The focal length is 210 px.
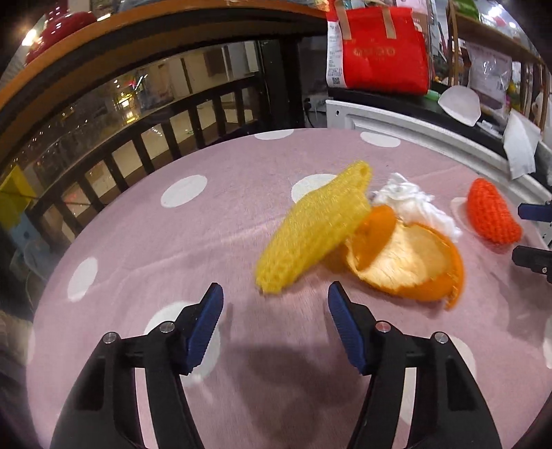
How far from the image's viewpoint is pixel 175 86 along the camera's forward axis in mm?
697

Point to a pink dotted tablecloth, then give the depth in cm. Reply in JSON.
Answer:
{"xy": [172, 249], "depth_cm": 19.4}

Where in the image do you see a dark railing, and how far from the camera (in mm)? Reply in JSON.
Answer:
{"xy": [167, 138], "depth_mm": 770}

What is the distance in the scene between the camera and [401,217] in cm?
13.6

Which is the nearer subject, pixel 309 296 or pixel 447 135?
pixel 309 296

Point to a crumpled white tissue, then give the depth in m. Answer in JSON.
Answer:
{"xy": [414, 204], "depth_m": 0.130}

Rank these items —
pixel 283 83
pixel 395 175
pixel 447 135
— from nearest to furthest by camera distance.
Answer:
pixel 395 175 → pixel 447 135 → pixel 283 83

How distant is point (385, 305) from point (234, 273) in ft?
0.38

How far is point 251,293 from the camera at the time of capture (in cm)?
15.2

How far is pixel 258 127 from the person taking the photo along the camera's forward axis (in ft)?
3.58

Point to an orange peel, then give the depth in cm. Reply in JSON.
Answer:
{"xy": [410, 262], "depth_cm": 11.5}

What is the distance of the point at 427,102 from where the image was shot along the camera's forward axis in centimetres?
36.3

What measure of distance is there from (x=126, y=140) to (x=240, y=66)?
69.7 cm

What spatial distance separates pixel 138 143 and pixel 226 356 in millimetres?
883

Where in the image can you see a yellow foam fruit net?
(317, 225)

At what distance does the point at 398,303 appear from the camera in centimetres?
12.7

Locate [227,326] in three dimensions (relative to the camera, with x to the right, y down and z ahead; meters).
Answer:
(-0.035, 0.066, 0.135)

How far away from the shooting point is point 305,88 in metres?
0.90

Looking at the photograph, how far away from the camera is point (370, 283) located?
0.418ft

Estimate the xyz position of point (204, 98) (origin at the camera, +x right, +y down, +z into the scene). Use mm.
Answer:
(-334, -611, 795)

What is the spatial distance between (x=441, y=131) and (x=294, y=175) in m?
0.39

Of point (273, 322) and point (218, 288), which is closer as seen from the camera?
point (218, 288)
